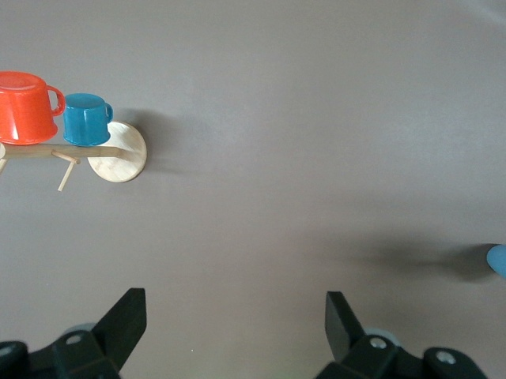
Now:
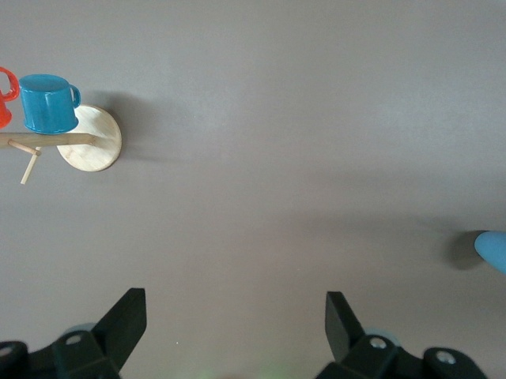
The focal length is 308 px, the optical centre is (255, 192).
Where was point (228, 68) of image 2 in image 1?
[246, 88]
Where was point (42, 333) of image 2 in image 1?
hidden
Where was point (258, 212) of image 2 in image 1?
[273, 222]
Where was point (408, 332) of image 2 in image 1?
[421, 346]
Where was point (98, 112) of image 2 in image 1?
[126, 128]
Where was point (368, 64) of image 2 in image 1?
[378, 84]
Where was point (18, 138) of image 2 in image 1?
[59, 149]
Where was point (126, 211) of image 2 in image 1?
[148, 220]
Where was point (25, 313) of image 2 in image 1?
[49, 316]
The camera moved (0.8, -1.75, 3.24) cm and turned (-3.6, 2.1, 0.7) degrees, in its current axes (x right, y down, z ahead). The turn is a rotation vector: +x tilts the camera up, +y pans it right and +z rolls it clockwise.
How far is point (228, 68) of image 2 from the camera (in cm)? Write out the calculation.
Same point in image 1: (246, 88)
Lens distortion: small
Corrected for the turn = (246, 88) rotated by (3.6, -2.1, -0.7) degrees = (233, 66)
Parallax in x = 233 - 228 = 5 px, too small to triangulate
Depth: about 58.0 cm
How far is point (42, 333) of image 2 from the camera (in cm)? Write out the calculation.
Same point in image 1: hidden, so can't triangulate
Depth: about 70.0 cm
